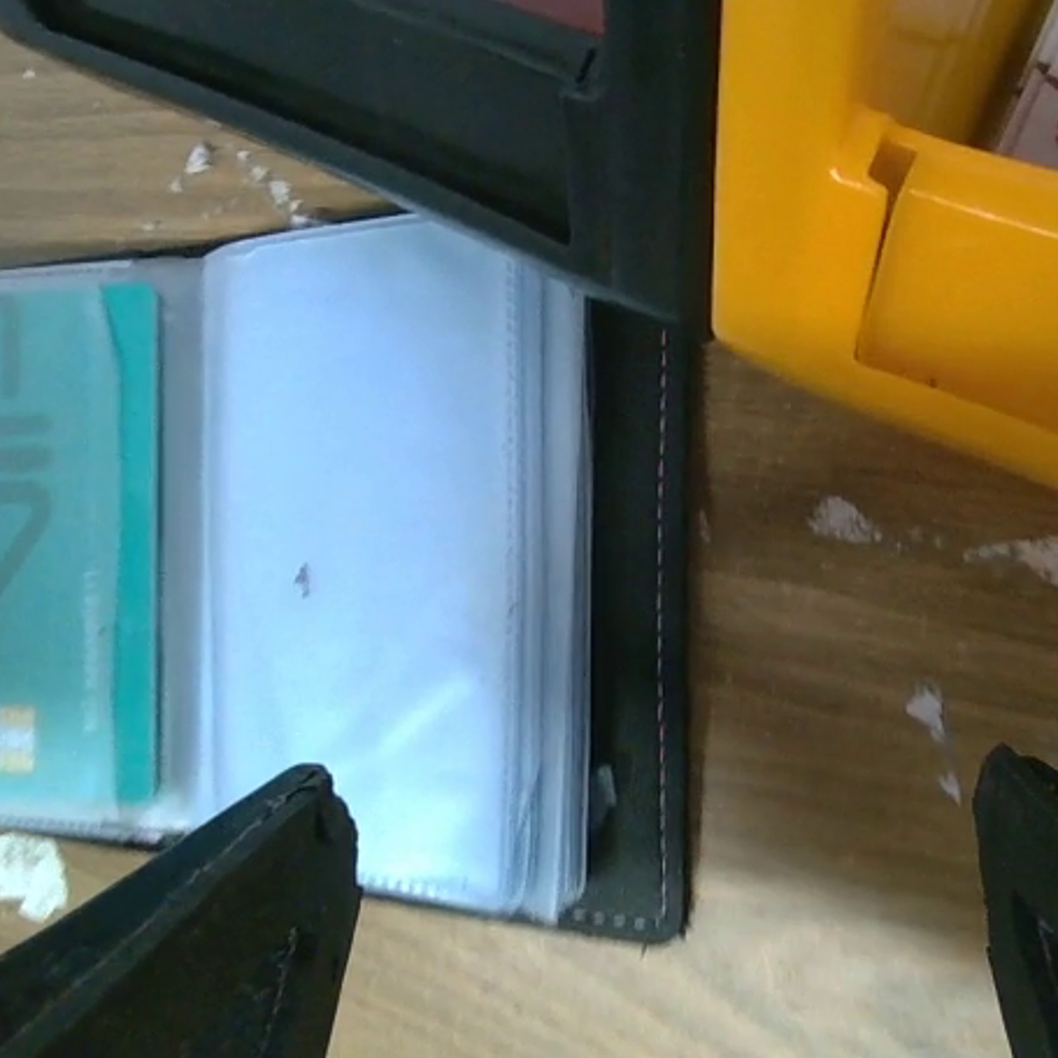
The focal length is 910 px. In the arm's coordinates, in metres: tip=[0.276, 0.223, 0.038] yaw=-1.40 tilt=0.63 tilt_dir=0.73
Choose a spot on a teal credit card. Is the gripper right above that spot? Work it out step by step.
Teal credit card: at (36, 377)
Going straight down, the gripper lands at: (741, 760)
Gap right in the picture ~ -0.118 m
Gap up in the picture ~ 0.059 m
Picture right, in the arm's axes = (cos(yaw), sin(yaw)) = (cos(-1.40), sin(-1.40)) = (0.170, -0.985)
Picture up, in the arm's axes = (-sin(yaw), cos(yaw)) = (0.985, 0.170)
Move = gap right * picture right + gap up * picture up = -0.118 * (0.170, -0.985) + 0.059 * (0.985, 0.170) = (0.038, 0.126) m
Goal = tip + move = (0.276, 0.223) + (0.038, 0.126) = (0.314, 0.349) m
Distance to move = sqrt(0.038**2 + 0.126**2) = 0.132 m
Lined up (within 0.02 m)? 0.132 >= 0.02, so no
